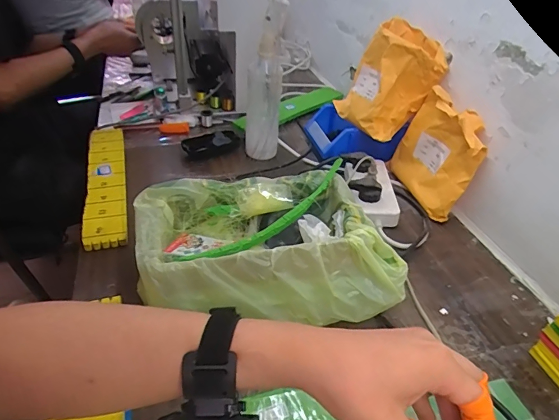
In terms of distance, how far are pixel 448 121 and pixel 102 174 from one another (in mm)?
577

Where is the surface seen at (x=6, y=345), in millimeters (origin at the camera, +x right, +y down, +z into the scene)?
(-174, 86, 251)

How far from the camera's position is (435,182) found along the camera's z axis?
645mm

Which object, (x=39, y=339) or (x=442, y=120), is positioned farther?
(x=442, y=120)

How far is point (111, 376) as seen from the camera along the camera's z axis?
0.845 feet

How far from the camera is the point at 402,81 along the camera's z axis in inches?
26.26

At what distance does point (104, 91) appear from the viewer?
98.3cm

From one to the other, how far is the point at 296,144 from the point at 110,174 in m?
0.374

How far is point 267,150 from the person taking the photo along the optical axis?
778mm

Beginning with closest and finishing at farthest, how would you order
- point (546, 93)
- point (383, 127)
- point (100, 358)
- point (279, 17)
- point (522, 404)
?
point (100, 358), point (522, 404), point (546, 93), point (279, 17), point (383, 127)

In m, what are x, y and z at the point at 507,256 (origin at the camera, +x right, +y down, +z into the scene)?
(0.343, 0.071, 0.594)

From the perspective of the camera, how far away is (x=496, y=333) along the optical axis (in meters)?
0.480

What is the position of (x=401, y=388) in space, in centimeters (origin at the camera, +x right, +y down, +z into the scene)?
(7.7, 11.2, 24.9)

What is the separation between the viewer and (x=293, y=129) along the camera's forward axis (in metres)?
0.847

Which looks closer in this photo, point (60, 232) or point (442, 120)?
point (442, 120)

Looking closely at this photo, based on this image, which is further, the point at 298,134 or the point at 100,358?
the point at 298,134

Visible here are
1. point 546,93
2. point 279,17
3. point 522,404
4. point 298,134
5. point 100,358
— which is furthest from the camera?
point 298,134

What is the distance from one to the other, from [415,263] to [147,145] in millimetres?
576

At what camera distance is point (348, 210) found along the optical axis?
48.0cm

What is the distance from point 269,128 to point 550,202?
45.4cm

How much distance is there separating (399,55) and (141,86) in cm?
65.1

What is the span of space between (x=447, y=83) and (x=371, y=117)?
129 millimetres

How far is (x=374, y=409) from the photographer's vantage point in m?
0.248
